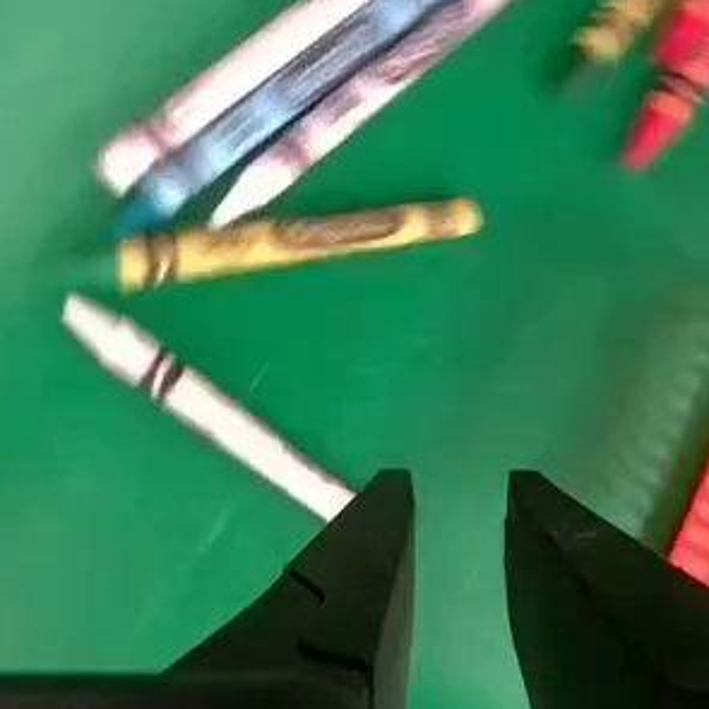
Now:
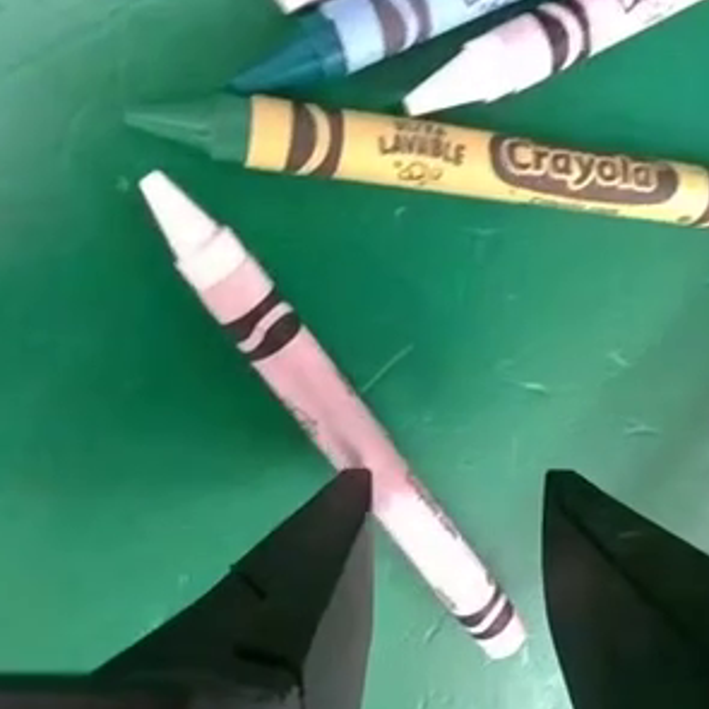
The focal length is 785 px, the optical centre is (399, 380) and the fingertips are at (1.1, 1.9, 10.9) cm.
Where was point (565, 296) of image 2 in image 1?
[360, 309]
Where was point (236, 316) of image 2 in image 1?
[143, 373]
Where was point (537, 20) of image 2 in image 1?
[275, 151]
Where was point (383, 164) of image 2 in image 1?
[206, 262]
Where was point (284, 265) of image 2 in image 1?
[167, 336]
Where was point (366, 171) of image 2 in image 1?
[197, 270]
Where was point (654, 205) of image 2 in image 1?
[393, 235]
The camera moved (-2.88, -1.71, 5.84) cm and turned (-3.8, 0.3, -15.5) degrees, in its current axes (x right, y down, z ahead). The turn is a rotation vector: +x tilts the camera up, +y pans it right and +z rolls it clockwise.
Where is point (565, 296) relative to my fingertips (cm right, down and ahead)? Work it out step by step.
Same point in image 1: (360, 309)
Lens distortion: small
With the camera's turn undone = (360, 309) rotated by (3.8, -0.3, 15.5) degrees = (383, 248)
Parallax in x = 383 - 565 = -182 px
Pixels from centre = 383 - 399 = -16 px
Depth = (focal length * move right - pixels from centre * move ahead) / parallax = (785 * (-2.88) - (-16) * 5.84) / (-182) = (-2260.8 - (-93.44)) / (-182) = -2167.36 / (-182) = 11.9 cm
Right of the camera = (x - centre x) * depth / focal length = (565 - 399) * 11.9 / 785 = 2.5 cm
Down from the camera = (y - centre y) * depth / focal length = (296 - 380) * 11.9 / 785 = -1.3 cm
Offset = (right, down, depth) - fingertips = (2.5, -1.3, 11.9) - (1.1, 1.9, 10.9) = (1.4, -3.2, 1.0) cm
Is that point where the fingertips would close? no
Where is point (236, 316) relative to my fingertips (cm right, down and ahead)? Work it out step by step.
Same point in image 1: (143, 373)
Lens distortion: small
With the camera's turn undone = (143, 373) rotated by (3.8, -0.3, 15.5) degrees = (155, 252)
Parallax in x = 155 - 236 = -81 px
Pixels from centre = 155 - 399 = -244 px
Depth = (focal length * move right - pixels from centre * move ahead) / parallax = (785 * (-2.88) - (-244) * 5.84) / (-81) = (-2260.8 - (-1424.96)) / (-81) = -835.84 / (-81) = 10.3 cm
Right of the camera = (x - centre x) * depth / focal length = (236 - 399) * 10.3 / 785 = -2.1 cm
Down from the camera = (y - centre y) * depth / focal length = (316 - 380) * 10.3 / 785 = -0.8 cm
Offset = (right, down, depth) - fingertips = (-2.1, -0.8, 10.3) - (1.1, 1.9, 10.9) = (-3.2, -2.7, -0.6) cm
Is that point where the fingertips would close? no
